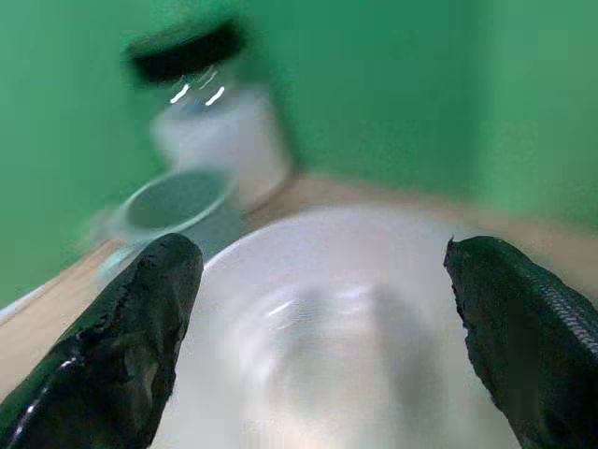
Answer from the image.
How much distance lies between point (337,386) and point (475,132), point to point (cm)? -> 16.9
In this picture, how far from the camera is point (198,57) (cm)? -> 28.2
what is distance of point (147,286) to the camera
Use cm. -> 7.4
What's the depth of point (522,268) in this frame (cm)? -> 7.3
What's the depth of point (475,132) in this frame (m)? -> 0.232
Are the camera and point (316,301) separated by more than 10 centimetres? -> Yes.
